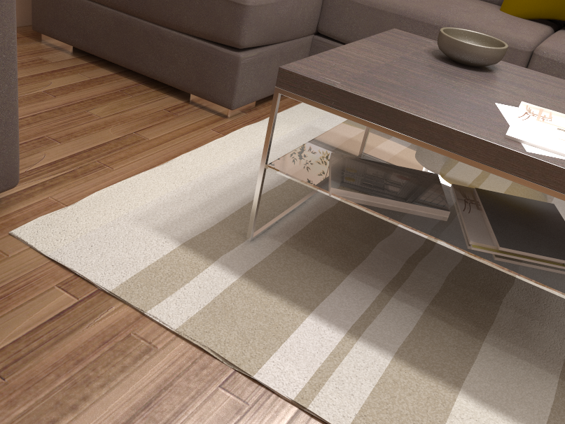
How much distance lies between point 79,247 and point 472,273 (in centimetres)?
120

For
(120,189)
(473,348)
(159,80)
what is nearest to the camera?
(473,348)

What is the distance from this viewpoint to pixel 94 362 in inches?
54.1

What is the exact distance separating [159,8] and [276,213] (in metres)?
1.19

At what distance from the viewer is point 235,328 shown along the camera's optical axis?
155cm

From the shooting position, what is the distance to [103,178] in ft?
6.82

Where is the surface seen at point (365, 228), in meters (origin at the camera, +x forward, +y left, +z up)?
(2.11, -0.28, -0.06)

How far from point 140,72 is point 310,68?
143cm

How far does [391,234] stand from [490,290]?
0.37 m

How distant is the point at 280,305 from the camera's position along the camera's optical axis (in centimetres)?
166

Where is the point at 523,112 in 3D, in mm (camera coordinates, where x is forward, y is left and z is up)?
(1653, -634, 263)

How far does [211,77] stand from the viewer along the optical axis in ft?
8.77

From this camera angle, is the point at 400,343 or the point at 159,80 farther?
the point at 159,80

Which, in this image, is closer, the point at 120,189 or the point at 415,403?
the point at 415,403

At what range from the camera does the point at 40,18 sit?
3070 mm

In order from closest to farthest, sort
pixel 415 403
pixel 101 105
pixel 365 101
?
pixel 415 403
pixel 365 101
pixel 101 105

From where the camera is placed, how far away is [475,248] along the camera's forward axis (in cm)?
159

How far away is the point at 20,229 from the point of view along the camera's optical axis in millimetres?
1730

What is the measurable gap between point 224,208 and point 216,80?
32.9 inches

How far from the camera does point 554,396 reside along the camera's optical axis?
5.13 feet

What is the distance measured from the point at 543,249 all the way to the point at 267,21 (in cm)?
153

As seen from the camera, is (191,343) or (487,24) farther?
(487,24)

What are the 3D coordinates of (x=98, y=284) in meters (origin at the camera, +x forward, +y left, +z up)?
(1.59, 0.48, -0.19)
